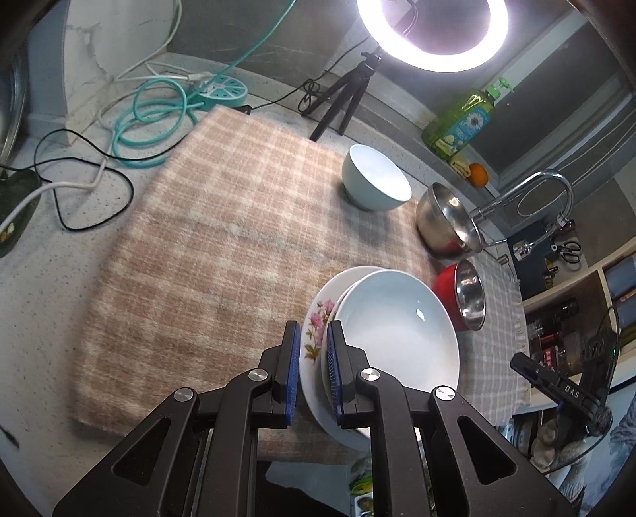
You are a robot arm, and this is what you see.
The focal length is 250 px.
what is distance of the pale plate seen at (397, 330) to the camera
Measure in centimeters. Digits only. 25.6
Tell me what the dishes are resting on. They are on a brown and cream checked cloth laid over a speckled pale countertop.
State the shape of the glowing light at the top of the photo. It is ring-shaped.
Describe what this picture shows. A robot gripper reaches toward white dishes on a checked cloth, with metal bowls, a green bottle, cables and a lit ring light around them, and a second gripper off to the right.
